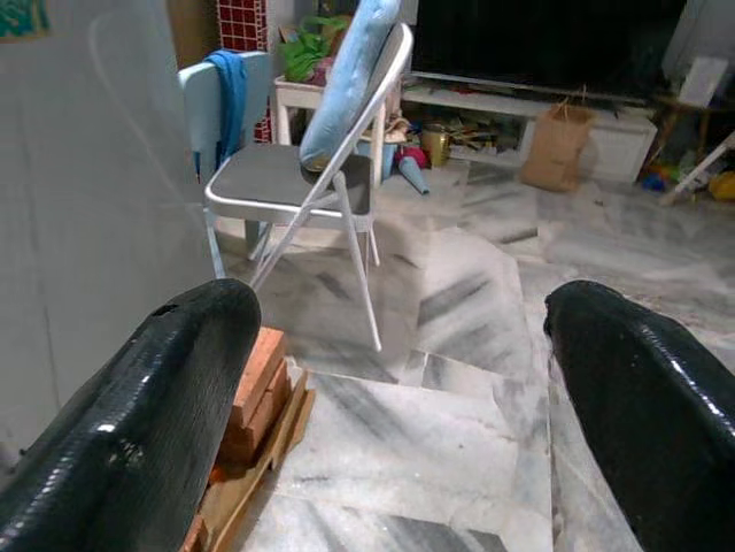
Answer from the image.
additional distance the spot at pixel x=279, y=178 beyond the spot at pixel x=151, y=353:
107.1 cm.
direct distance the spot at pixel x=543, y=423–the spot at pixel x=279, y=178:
86.0 cm.
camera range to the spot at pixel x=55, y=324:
46.6 cm.
